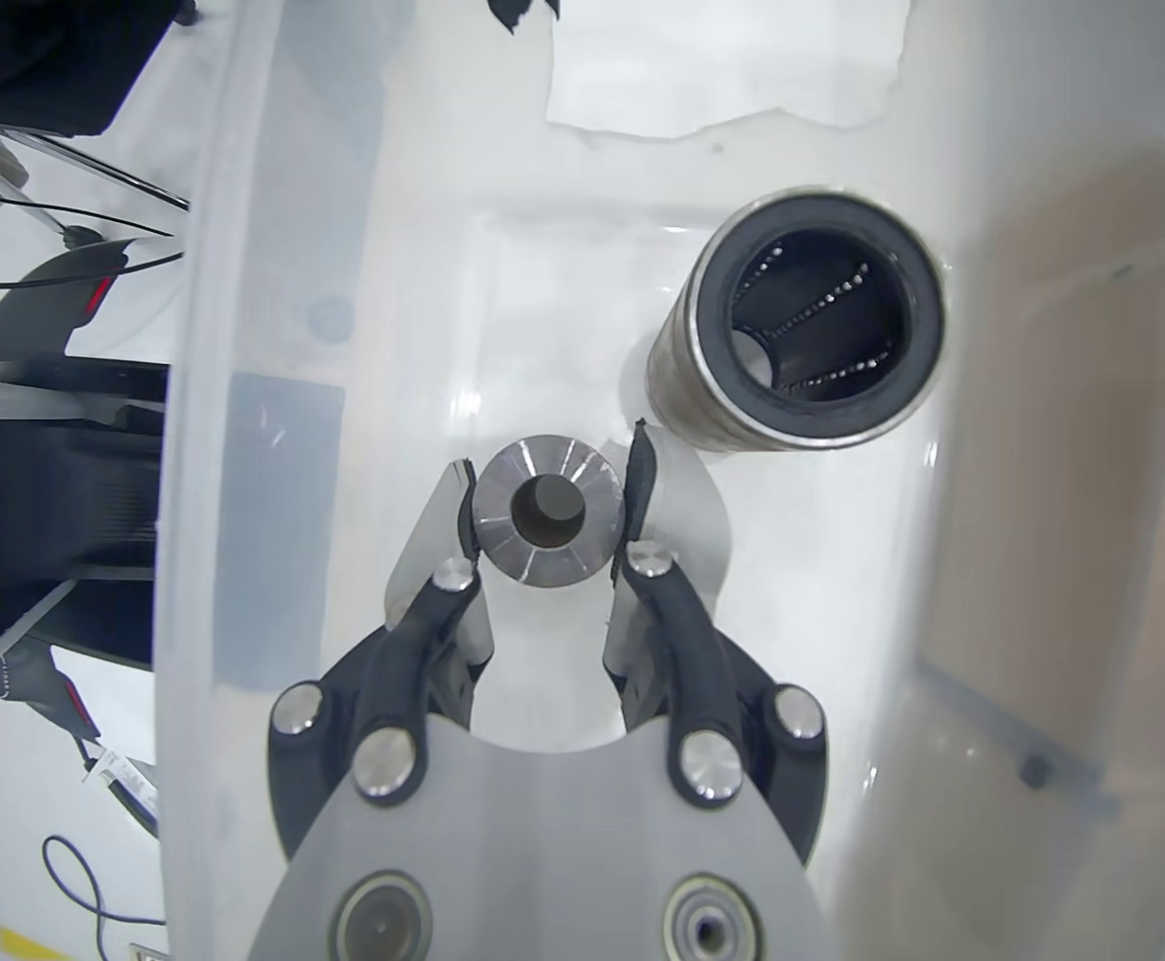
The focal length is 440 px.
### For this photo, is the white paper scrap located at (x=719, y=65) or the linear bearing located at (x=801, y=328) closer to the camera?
The linear bearing sits closer.

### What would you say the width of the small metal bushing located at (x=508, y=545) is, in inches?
Around 1.4 in across.

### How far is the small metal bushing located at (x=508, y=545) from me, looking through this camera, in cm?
Around 10.5 cm.

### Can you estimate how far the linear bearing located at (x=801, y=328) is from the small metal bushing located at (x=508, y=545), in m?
Around 0.099 m.

